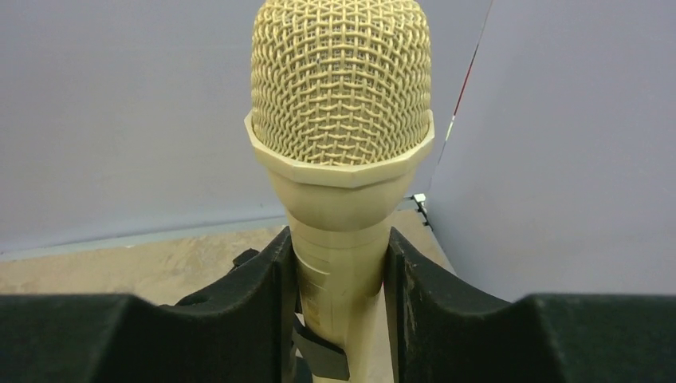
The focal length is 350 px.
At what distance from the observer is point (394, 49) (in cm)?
7.7

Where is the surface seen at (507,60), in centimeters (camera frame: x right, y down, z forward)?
(18.0, -15.2, 38.0)

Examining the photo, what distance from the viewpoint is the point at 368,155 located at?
84 mm

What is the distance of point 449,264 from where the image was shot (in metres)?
0.48

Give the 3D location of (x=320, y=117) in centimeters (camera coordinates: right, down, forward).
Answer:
(-0.5, -1.8, 8.0)

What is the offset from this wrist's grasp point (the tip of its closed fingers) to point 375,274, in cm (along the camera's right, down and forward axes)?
(1.3, 1.2, -2.8)

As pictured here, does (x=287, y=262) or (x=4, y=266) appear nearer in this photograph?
(x=287, y=262)

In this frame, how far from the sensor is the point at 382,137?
0.08 m

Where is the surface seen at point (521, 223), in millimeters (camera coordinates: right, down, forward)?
(197, 29, 383)

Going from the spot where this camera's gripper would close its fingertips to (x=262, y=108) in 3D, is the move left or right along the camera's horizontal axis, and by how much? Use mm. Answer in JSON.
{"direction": "left", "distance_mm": 19}

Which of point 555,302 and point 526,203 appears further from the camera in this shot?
point 526,203

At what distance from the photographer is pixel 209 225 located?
496mm

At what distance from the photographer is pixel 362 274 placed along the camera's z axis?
116mm

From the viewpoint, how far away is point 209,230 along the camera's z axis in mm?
482

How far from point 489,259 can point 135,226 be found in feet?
1.56

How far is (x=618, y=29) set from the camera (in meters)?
0.27

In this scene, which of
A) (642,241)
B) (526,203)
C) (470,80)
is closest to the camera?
(642,241)

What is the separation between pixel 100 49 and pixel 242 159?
186mm

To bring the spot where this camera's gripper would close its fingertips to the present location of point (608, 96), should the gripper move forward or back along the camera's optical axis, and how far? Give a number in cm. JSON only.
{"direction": "forward", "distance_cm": 12.6}

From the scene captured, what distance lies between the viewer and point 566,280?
33.1 centimetres

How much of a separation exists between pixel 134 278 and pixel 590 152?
1.646 feet

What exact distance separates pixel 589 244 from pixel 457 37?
0.900 ft

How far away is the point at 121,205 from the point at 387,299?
452 mm

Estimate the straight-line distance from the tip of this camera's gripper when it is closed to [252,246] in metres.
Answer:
0.34

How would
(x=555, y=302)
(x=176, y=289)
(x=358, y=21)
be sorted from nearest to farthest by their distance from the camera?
(x=555, y=302) < (x=358, y=21) < (x=176, y=289)

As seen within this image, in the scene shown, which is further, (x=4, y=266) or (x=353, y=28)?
(x=4, y=266)
